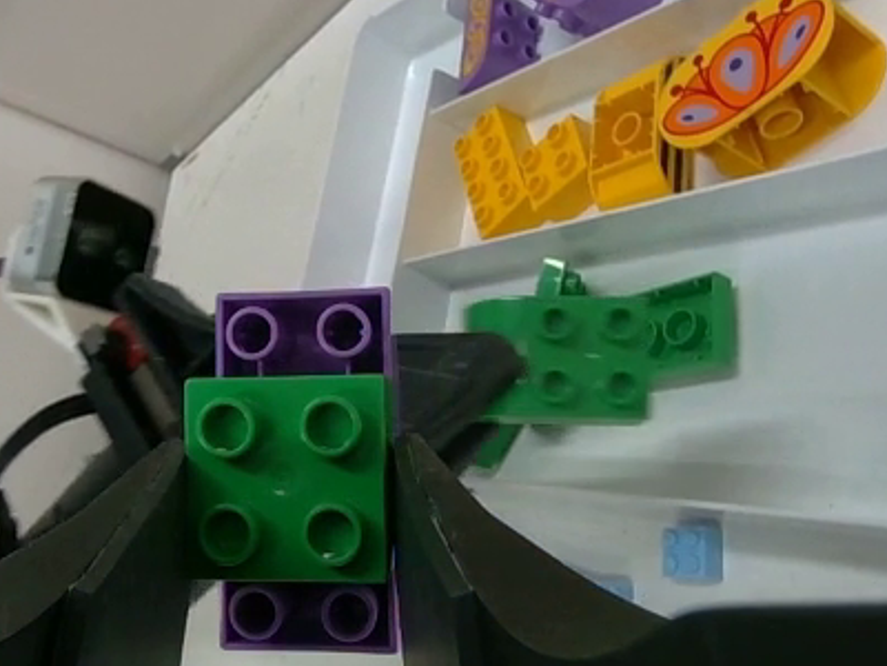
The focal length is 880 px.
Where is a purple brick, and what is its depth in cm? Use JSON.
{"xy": [304, 334], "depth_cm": 15.8}
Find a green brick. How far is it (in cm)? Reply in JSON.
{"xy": [284, 447], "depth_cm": 13.7}
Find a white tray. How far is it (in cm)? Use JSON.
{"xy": [861, 462], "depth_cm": 24.8}
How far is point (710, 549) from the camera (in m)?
0.277
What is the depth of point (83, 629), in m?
0.077
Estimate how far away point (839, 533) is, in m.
0.250
